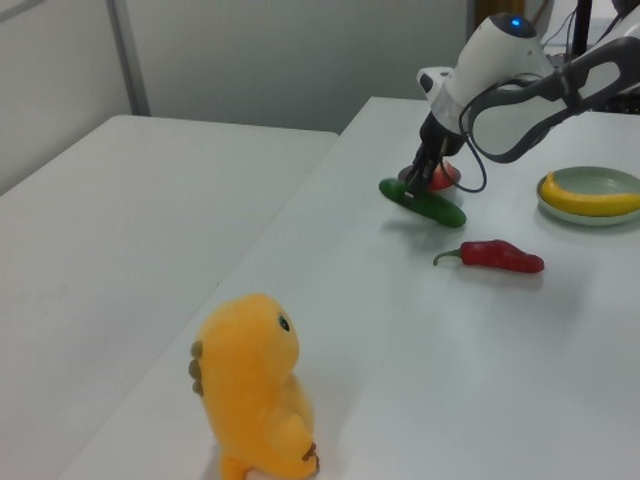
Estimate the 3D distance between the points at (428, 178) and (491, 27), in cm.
25.7
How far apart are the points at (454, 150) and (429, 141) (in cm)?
4.3
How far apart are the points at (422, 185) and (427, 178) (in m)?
0.021
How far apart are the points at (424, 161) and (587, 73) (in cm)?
34.4
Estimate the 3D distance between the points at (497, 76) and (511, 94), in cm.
8.8
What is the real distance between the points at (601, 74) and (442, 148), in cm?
32.3
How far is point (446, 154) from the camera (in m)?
1.277
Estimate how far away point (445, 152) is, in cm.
127.3
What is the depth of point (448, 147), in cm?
126.3
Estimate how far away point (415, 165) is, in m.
1.319
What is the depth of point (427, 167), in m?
1.286
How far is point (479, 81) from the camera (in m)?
1.153
